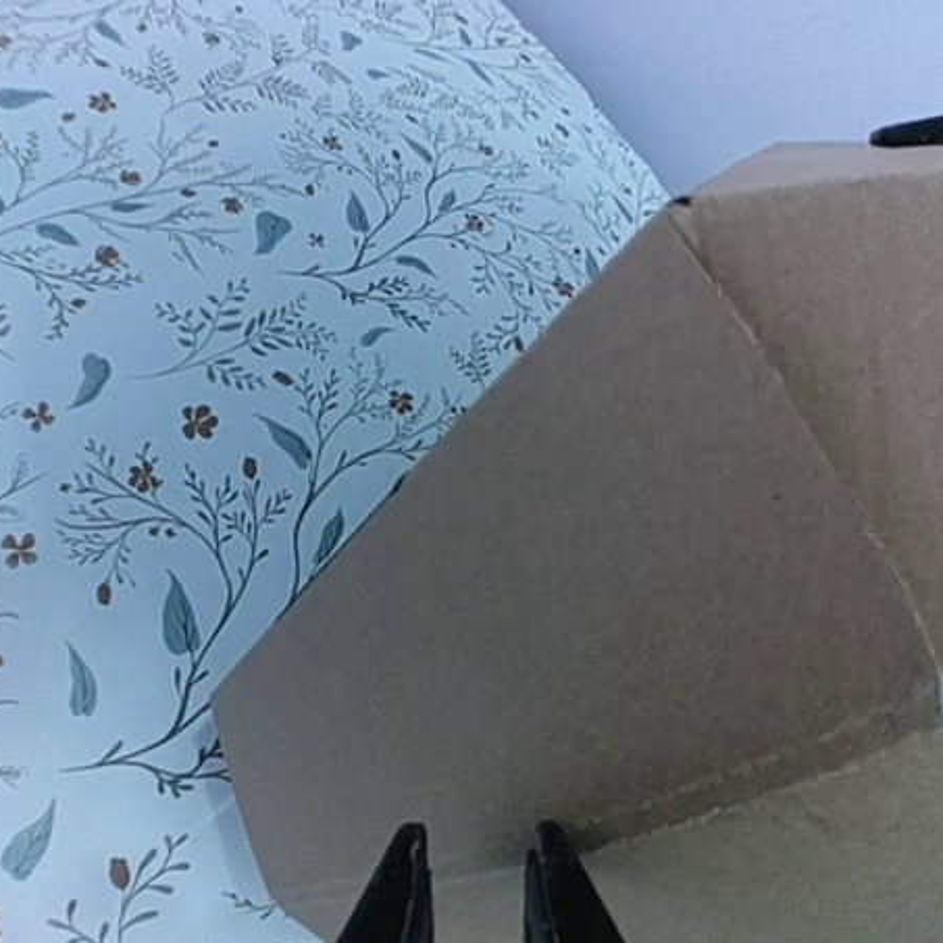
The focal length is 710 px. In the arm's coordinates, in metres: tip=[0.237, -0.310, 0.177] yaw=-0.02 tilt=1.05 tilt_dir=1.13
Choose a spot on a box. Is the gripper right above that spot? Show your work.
Box: pixel (814, 467)
Going straight down, the gripper lands at: (193, 821)
Gap right in the image ≈ 0.008 m
Gap up in the image ≈ 0.041 m
Image right, in the arm's axes = (cos(yaw), sin(yaw)) = (cos(-0.02), sin(-0.02)) = (1.000, -0.020)
Image up, in the arm's axes = (-sin(yaw), cos(yaw)) = (0.020, 1.000)
Move = gap right * image right + gap up * image up = 0.008 * (1.000, -0.020) + 0.041 * (0.020, 1.000) = (0.009, 0.041) m
Goal = tip + move = (0.237, -0.310) + (0.009, 0.041) = (0.246, -0.269) m
Length of the move = sqrt(0.009^2 + 0.041^2) = 0.042 m
Lined up (within 0.02 m)? 0.042 >= 0.02, so no
